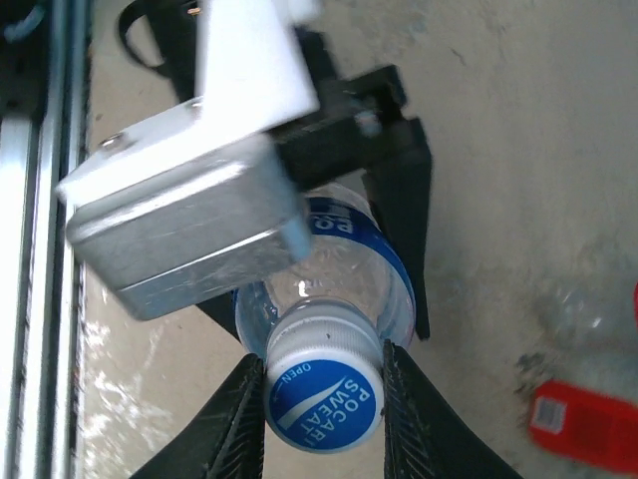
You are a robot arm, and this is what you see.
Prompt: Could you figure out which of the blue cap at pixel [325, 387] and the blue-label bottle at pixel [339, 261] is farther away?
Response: In terms of distance to the camera, between the blue cap at pixel [325, 387] and the blue-label bottle at pixel [339, 261] the larger belongs to the blue-label bottle.

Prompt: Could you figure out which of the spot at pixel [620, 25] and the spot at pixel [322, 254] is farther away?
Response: In terms of distance to the camera, between the spot at pixel [620, 25] and the spot at pixel [322, 254] the larger belongs to the spot at pixel [620, 25].

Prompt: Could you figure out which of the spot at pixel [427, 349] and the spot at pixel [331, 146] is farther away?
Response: In terms of distance to the camera, between the spot at pixel [427, 349] and the spot at pixel [331, 146] the larger belongs to the spot at pixel [427, 349].

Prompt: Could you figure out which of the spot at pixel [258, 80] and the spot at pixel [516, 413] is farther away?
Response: In terms of distance to the camera, between the spot at pixel [258, 80] and the spot at pixel [516, 413] the larger belongs to the spot at pixel [516, 413].

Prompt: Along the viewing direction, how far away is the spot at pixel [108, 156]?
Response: The distance from the camera to the spot at pixel [108, 156] comes out to 0.077 meters.

